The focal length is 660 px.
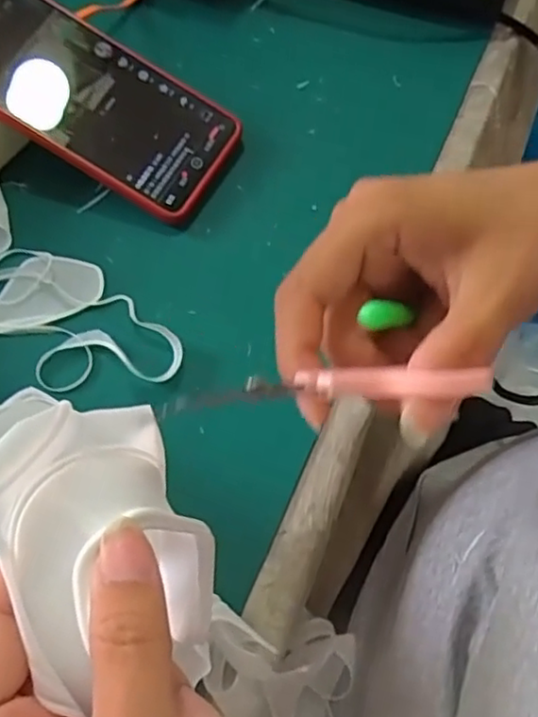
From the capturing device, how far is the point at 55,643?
17.6cm

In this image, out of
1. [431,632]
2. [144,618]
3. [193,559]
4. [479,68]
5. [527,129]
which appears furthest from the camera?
[527,129]

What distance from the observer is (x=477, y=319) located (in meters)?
0.210

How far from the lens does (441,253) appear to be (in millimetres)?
226

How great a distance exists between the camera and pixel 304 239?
0.377 metres

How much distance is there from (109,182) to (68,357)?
4.02 inches

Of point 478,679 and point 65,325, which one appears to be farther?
point 65,325

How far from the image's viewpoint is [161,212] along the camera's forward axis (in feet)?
1.227

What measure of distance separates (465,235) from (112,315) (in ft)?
0.651

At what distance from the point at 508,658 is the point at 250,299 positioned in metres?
0.215

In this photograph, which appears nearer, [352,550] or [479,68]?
[352,550]

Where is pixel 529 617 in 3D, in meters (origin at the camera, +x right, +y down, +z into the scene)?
(0.088, 0.087, 0.223)

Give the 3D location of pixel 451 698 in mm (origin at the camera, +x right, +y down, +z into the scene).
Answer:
(75, 139, 268)

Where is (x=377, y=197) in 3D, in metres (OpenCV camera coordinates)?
(0.036, -0.053, 0.224)

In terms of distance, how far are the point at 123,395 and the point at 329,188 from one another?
0.172 meters

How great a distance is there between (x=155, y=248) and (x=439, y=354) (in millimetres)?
218

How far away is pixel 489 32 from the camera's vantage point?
1.435ft

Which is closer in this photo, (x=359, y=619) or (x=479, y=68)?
(x=359, y=619)

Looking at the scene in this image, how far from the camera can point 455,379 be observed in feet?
0.651

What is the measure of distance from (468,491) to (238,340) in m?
0.141

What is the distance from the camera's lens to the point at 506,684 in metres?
0.215

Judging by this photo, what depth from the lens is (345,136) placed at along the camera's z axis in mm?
412

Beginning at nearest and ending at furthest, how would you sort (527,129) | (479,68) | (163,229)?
(163,229)
(479,68)
(527,129)
